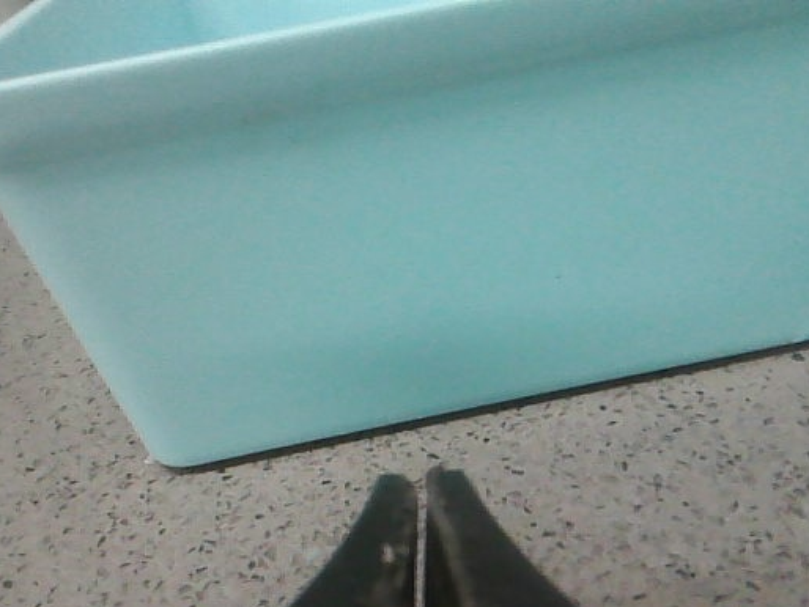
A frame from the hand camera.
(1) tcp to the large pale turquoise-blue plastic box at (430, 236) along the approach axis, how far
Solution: 6 centimetres
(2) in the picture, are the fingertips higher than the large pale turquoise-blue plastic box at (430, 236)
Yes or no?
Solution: No
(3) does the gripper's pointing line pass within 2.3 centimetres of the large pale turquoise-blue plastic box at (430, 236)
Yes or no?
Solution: No
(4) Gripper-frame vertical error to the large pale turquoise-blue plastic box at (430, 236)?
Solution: 4 centimetres up
